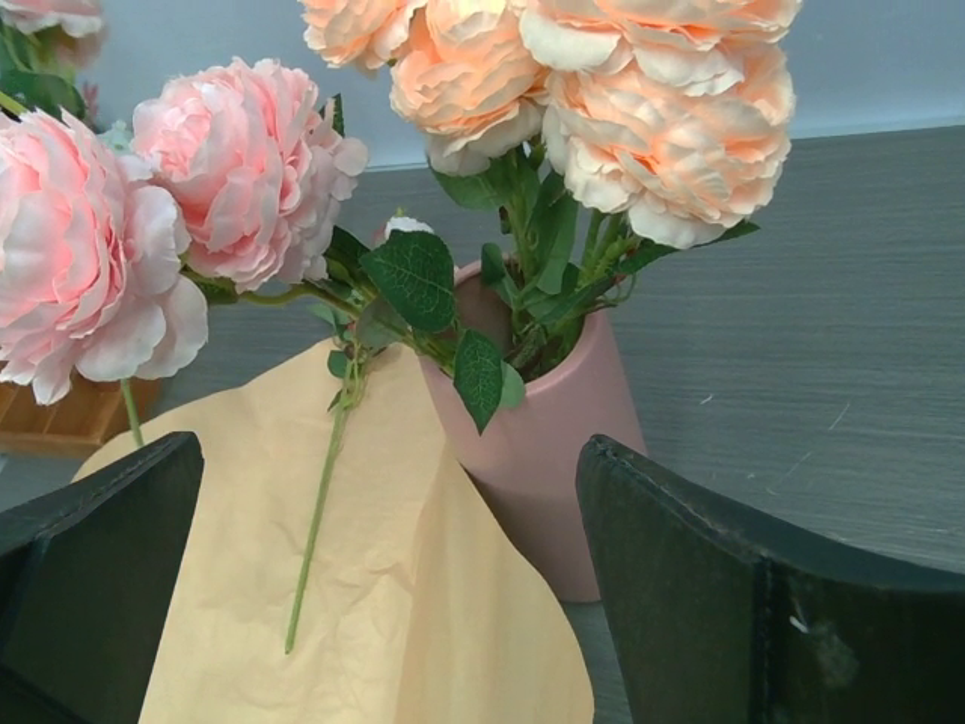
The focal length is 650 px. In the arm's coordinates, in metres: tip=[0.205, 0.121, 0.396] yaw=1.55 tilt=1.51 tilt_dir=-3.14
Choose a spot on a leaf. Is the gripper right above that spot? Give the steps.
Leaf: at (410, 263)
Spot straight below the gripper: (531, 638)
Gap right in the picture ≈ -0.005 m
Gap up in the picture ≈ 0.097 m
Picture right, in the arm's axes = (cos(yaw), sin(yaw)) = (cos(1.55), sin(1.55)) = (0.021, 1.000)
Picture up, in the arm's axes = (-sin(yaw), cos(yaw)) = (-1.000, 0.021)
Move = gap right × picture right + gap up × picture up = -0.005 × (0.021, 1.000) + 0.097 × (-1.000, 0.021) = (-0.097, -0.003) m
Target = tip + move = (0.205, 0.121) + (-0.097, -0.003) = (0.108, 0.118) m
Distance to move = √((-0.097)² + (-0.003)²) = 0.097 m
Lined up (within 0.02 m)? 0.097 ≥ 0.02, so no
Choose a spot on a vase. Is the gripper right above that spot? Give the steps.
Vase: at (517, 459)
Spot straight below the gripper: (531, 638)
Gap right in the picture ≈ 0.007 m, ignoring height (the point only appears left of the landing spot because of the viewpoint)
Gap up in the picture ≈ 0.077 m
Picture right, in the arm's axes = (cos(yaw), sin(yaw)) = (cos(1.55), sin(1.55)) = (0.021, 1.000)
Picture up, in the arm's axes = (-sin(yaw), cos(yaw)) = (-1.000, 0.021)
Move = gap right × picture right + gap up × picture up = 0.007 × (0.021, 1.000) + 0.077 × (-1.000, 0.021) = (-0.077, 0.009) m
Target = tip + move = (0.205, 0.121) + (-0.077, 0.009) = (0.128, 0.130) m
Distance to move = √((-0.077)² + 0.009²) = 0.078 m
Lined up (within 0.02 m)? 0.078 ≥ 0.02, so no
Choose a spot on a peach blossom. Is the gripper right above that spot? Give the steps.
Peach blossom: at (668, 157)
Spot straight below the gripper: (531, 638)
Gap right in the picture ≈ 0.082 m
Gap up in the picture ≈ 0.086 m
Picture right, in the arm's axes = (cos(yaw), sin(yaw)) = (cos(1.55), sin(1.55)) = (0.021, 1.000)
Picture up, in the arm's axes = (-sin(yaw), cos(yaw)) = (-1.000, 0.021)
Move = gap right × picture right + gap up × picture up = 0.082 × (0.021, 1.000) + 0.086 × (-1.000, 0.021) = (-0.084, 0.084) m
Target = tip + move = (0.205, 0.121) + (-0.084, 0.084) = (0.121, 0.205) m
Distance to move = √((-0.084)² + 0.084²) = 0.119 m
Lined up (within 0.02 m)? 0.119 ≥ 0.02, so no
